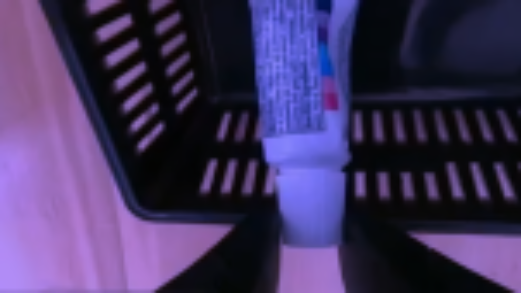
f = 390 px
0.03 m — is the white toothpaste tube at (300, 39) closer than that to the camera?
nope

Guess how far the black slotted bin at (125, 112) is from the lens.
0.113 m

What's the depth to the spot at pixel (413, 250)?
0.073 m

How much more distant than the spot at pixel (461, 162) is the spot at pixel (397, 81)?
0.021 m

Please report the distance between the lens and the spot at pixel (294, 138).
0.086 m

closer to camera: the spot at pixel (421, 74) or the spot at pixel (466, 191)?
the spot at pixel (466, 191)

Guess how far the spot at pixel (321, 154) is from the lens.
0.087 m

